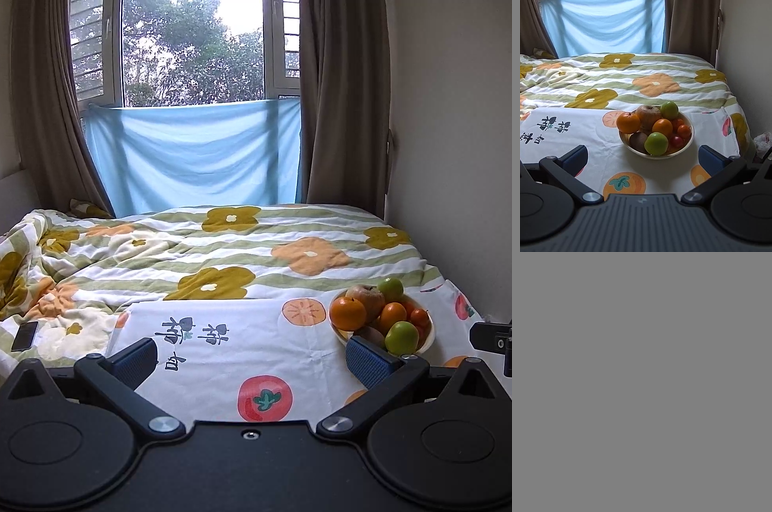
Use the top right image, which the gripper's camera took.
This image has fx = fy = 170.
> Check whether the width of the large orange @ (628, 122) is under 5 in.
yes
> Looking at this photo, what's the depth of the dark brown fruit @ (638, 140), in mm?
about 411 mm
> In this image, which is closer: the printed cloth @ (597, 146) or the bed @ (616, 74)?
the printed cloth
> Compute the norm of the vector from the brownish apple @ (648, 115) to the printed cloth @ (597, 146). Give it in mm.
about 161 mm
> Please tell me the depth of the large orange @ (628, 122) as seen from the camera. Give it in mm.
about 420 mm
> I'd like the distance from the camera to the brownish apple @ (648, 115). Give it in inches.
about 18 in
